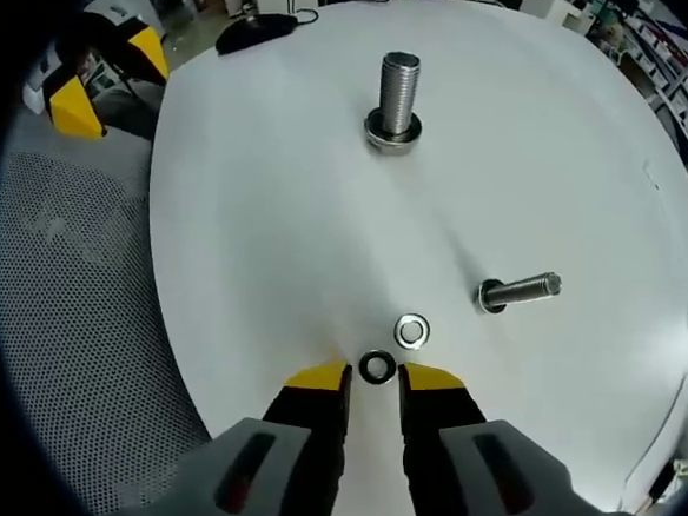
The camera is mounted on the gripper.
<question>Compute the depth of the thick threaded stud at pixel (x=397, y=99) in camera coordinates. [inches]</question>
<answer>approximately 4.4 in</answer>
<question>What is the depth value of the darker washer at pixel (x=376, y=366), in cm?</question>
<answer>approximately 12.4 cm</answer>
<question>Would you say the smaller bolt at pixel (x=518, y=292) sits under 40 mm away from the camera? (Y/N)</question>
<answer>N</answer>
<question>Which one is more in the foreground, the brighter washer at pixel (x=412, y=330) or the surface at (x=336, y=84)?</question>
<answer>the brighter washer at pixel (x=412, y=330)</answer>
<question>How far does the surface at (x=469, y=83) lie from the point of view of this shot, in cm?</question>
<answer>approximately 16.9 cm</answer>
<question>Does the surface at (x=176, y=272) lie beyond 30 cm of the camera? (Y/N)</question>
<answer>N</answer>
